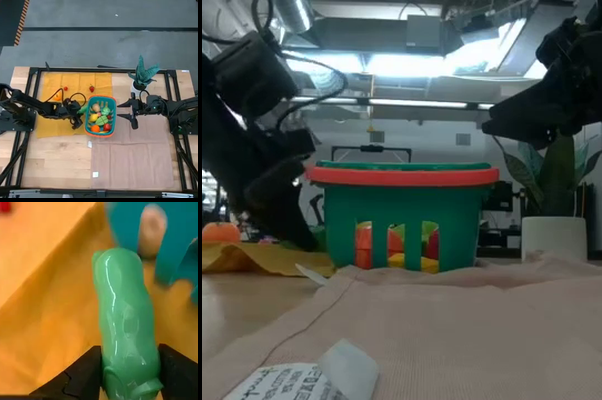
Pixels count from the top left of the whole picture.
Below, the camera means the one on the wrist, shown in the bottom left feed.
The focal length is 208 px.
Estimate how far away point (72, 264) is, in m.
0.150
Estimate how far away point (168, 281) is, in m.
0.127
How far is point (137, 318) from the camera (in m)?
0.094
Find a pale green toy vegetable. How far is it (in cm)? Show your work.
Position in the image: (126, 337)
Opposite edges: (101, 338), (153, 333)
Apparent size = sqrt((153 - 101)^2 + (338 - 333)^2) = 52 px
Actual size ≈ 2.4 cm
Distance = focal length * actual size / apparent size = 208 * 2.4 / 52 = 9.6 cm
